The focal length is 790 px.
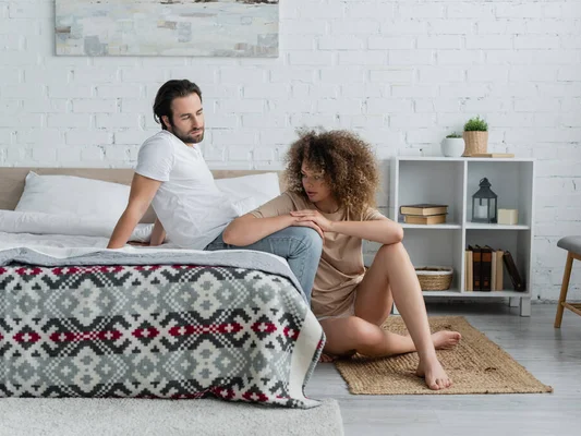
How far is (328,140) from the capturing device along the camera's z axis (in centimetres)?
266

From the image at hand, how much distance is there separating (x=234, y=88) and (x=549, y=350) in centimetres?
210

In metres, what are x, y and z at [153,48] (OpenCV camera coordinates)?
(-0.73, -0.91, 4.19)

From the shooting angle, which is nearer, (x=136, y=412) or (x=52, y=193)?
(x=136, y=412)

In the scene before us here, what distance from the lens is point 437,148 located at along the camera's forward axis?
427 cm

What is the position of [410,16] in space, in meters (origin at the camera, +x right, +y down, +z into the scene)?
(0.64, -1.08, 4.22)

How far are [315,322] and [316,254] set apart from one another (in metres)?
0.43

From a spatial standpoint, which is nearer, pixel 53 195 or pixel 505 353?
pixel 505 353

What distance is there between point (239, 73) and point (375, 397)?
7.35 feet

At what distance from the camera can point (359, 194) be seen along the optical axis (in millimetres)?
2680

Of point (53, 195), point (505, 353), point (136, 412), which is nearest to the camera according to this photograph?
point (136, 412)

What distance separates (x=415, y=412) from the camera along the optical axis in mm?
2375

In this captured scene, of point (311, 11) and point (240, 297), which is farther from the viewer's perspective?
point (311, 11)

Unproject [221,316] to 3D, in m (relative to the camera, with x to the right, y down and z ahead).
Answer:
(-0.19, 0.28, 2.20)

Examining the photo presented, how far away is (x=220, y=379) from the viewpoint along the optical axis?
223cm

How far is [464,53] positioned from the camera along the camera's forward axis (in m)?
4.24

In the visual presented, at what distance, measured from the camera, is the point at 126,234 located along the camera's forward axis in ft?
8.63

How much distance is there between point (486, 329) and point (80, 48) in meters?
2.55

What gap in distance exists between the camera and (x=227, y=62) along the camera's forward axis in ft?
13.8

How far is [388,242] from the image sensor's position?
2640mm

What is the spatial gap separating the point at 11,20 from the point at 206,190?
208 centimetres

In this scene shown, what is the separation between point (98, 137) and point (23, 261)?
208 centimetres

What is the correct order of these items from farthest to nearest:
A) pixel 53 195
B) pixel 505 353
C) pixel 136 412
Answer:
pixel 53 195 → pixel 505 353 → pixel 136 412
